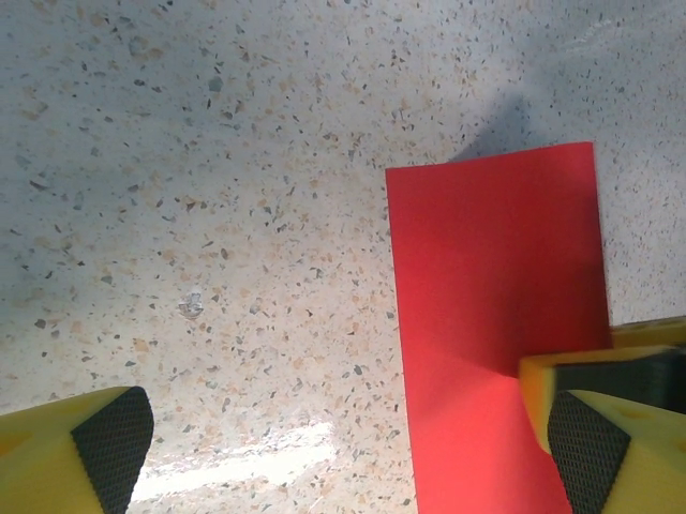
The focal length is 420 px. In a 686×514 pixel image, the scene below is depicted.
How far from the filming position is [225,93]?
13.5 cm

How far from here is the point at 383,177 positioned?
17.0cm

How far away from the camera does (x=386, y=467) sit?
0.604 feet

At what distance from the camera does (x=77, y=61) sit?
11.3 centimetres

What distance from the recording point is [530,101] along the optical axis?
0.705 ft

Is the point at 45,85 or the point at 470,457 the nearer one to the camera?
the point at 45,85

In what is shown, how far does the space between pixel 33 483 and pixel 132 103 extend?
0.100 metres

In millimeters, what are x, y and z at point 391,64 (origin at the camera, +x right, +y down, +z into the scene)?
(20, -77, 168)

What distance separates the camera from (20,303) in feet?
0.364

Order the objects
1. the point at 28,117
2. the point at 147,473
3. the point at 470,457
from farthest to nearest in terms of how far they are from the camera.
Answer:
the point at 470,457
the point at 147,473
the point at 28,117

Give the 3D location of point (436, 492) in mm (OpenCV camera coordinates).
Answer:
(45, 113, 199)

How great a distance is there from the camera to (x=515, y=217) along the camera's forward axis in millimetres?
196

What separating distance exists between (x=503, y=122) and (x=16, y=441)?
21.5cm

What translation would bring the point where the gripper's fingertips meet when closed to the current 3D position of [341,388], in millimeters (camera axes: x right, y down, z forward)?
(-2, 19, 75)

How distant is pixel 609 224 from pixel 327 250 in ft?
0.684

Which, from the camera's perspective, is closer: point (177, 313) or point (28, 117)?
point (28, 117)

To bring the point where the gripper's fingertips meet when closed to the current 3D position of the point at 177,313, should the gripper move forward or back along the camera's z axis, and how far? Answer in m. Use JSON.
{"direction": "forward", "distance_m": 0.039}

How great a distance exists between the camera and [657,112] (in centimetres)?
28.9

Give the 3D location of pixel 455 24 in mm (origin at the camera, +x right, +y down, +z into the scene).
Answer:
(50, -103, 184)

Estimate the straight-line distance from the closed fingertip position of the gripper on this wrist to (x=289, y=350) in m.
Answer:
0.065

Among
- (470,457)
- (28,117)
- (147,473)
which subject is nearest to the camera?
(28,117)

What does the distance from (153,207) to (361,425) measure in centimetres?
11.9

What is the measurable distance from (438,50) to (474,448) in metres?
0.183

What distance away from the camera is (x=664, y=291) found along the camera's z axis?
1.043ft

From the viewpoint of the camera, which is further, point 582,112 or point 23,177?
point 582,112

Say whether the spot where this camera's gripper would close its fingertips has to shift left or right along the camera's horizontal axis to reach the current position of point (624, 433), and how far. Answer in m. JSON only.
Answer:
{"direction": "right", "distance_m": 0.046}

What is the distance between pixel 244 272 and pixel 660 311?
33.0 cm
